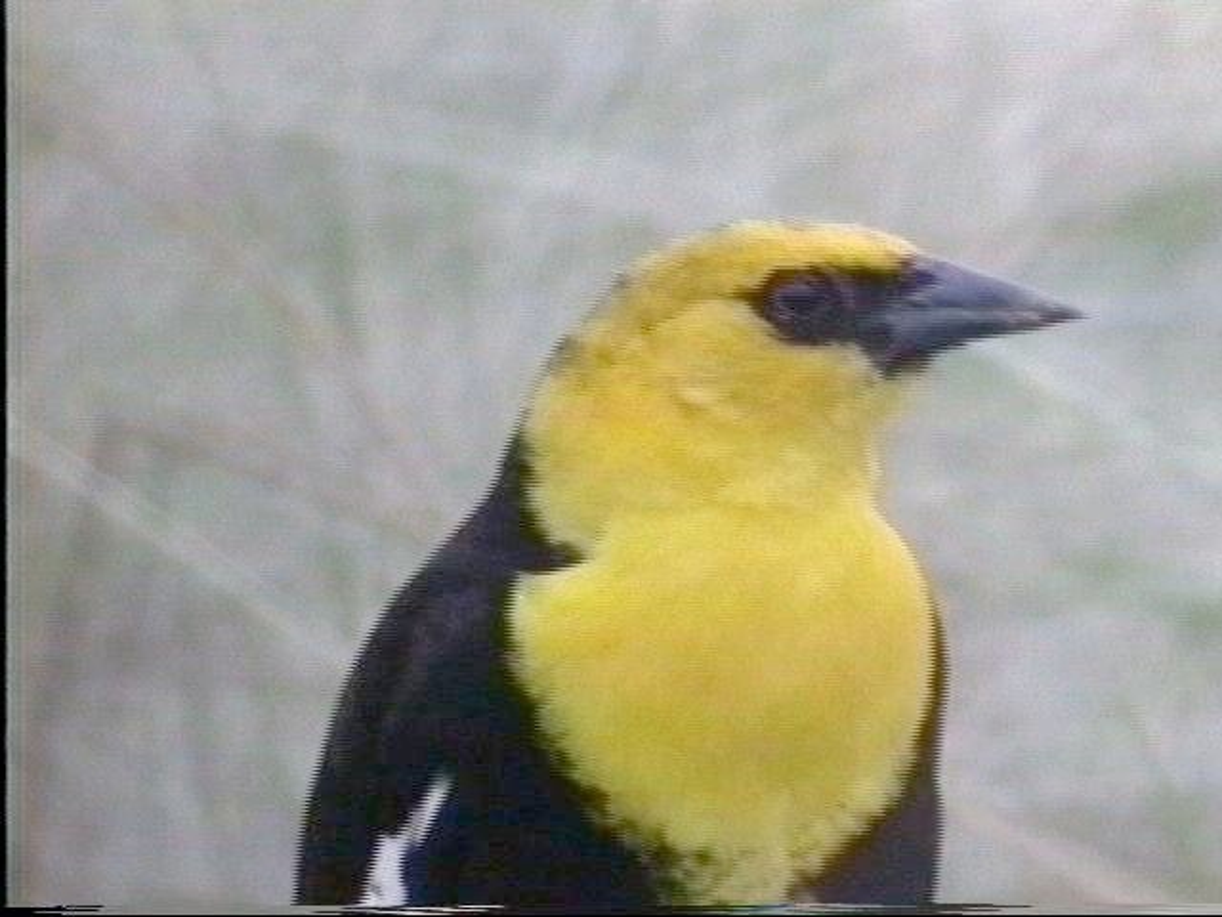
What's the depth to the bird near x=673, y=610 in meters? Roughly 0.304 m from the viewpoint.
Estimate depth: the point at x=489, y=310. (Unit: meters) Maybe 0.327 m.
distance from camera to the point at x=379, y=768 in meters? The camera is 0.313 m from the point at x=379, y=768.
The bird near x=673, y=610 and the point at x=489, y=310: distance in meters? Best guess: 0.050 m.
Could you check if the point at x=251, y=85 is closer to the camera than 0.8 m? Yes.
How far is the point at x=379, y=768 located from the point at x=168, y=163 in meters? Just about 0.084 m.
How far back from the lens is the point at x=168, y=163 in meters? The depth is 0.330 m.
